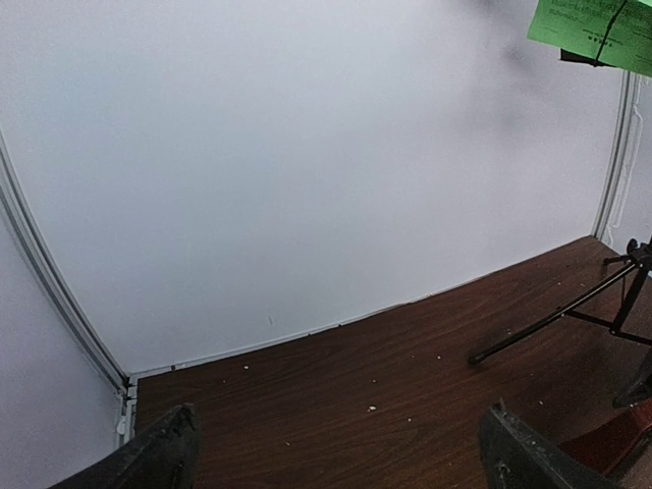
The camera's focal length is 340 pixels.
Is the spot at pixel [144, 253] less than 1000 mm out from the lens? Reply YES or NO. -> YES.
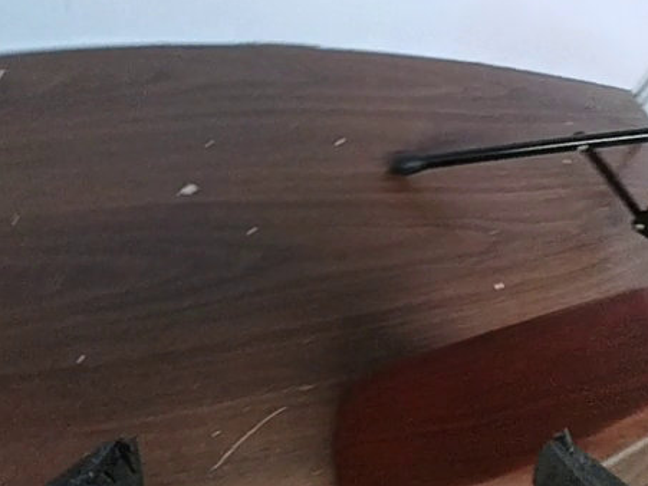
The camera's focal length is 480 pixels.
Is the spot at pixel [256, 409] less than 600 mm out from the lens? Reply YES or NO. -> YES.
